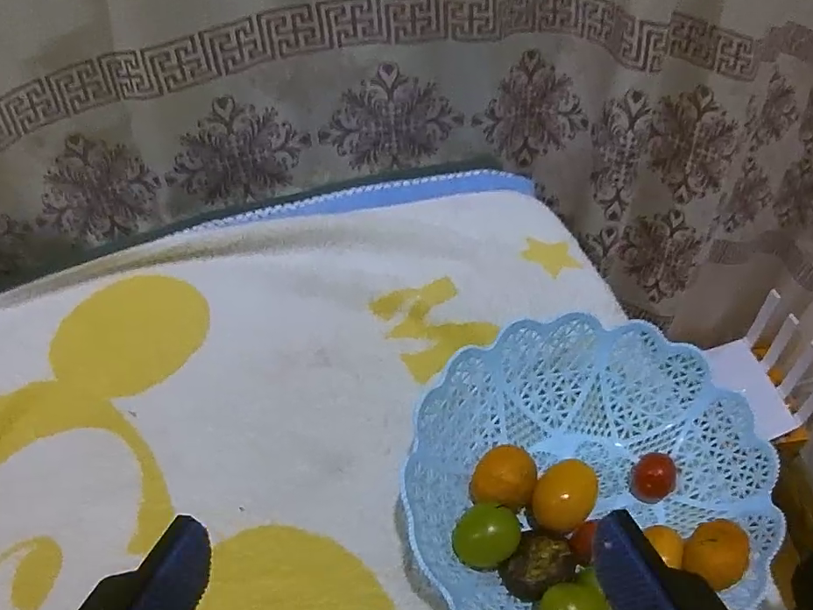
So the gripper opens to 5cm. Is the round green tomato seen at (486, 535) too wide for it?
no
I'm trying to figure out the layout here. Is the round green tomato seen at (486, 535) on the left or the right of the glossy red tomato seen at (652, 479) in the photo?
left
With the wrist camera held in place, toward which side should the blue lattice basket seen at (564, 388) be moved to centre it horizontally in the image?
left
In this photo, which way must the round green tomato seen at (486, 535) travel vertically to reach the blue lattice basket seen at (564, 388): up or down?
up
